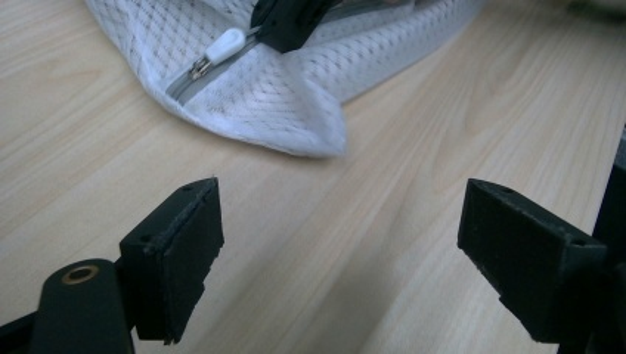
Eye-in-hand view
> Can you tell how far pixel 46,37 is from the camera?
17.0 centimeters, roughly.
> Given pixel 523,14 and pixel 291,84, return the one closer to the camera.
Pixel 291,84 sits closer.
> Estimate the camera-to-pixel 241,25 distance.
Approximately 16.3 centimeters.
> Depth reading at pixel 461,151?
Pixel 461,151 sits about 16.1 centimeters away.
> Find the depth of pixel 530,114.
Somewhere near 17.8 centimeters.
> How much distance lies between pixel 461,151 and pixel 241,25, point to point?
Straight line: 12.8 centimeters.
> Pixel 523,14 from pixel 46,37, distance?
Just about 29.8 centimeters.
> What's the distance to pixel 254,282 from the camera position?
About 12.2 centimeters from the camera.
